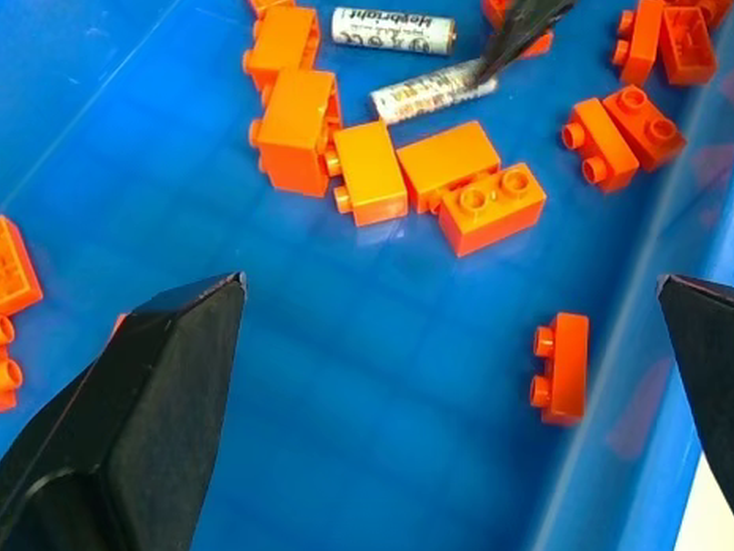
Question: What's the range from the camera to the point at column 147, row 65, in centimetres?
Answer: 24.2

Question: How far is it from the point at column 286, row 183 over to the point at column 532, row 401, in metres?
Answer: 0.106

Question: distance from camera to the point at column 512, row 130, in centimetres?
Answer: 22.0

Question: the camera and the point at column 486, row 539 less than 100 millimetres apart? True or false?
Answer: False

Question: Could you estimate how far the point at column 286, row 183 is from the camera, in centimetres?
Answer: 21.3

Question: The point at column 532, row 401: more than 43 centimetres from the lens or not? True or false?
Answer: False

